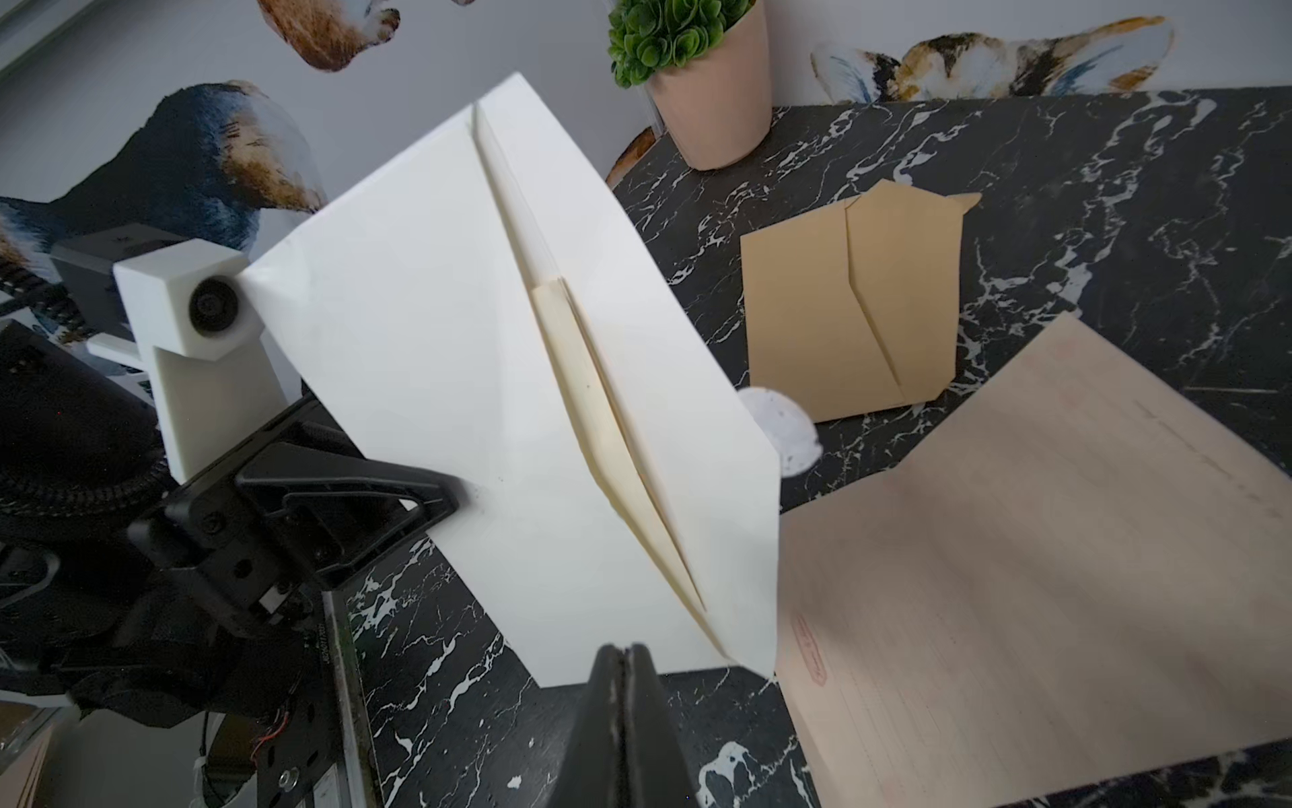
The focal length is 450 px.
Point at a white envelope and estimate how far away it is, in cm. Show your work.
Pixel: (387, 295)
Edges: (374, 172), (736, 663)
Span in pixels = √((736 - 374)² + (663 - 172)²) = 610 px
Physical span ≈ 20.9 cm
Distance from the camera = focal length × physical span / span in pixels = 450 × 20.9 / 610 = 15.4 cm
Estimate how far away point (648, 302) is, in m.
0.130
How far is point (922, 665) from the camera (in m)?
0.212
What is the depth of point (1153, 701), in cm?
17.5
